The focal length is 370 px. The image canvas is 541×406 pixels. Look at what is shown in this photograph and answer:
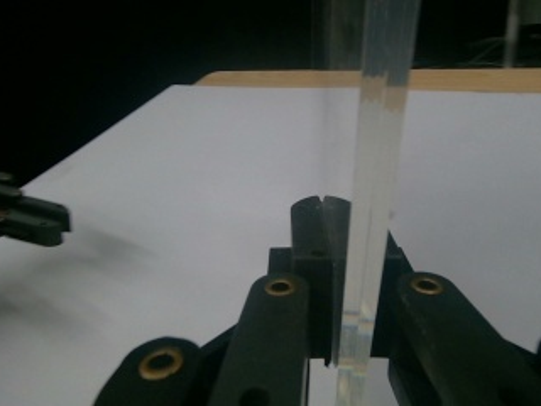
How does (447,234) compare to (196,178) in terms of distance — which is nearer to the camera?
(447,234)

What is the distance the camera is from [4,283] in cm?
39.0

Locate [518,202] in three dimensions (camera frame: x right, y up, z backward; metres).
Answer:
(0.195, 0.001, -0.275)

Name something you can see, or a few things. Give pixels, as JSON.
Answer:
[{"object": "clear panel", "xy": [381, 127]}]

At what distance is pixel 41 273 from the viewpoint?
384mm

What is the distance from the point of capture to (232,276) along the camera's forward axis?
30.5cm

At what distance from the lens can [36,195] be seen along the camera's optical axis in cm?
51.3

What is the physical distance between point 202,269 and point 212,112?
311 mm

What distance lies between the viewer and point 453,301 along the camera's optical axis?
6.5 cm

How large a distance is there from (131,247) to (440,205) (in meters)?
0.290

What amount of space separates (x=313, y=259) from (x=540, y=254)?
23.6 cm

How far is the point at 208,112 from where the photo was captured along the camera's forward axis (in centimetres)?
56.5

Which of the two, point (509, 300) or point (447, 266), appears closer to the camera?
point (509, 300)

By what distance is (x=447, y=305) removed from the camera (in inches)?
2.53

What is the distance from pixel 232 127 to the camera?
50.6 centimetres

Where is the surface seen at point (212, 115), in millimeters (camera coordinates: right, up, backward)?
(-85, 129, -552)

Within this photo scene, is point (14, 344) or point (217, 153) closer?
point (14, 344)

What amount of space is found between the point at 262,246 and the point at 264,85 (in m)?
0.354
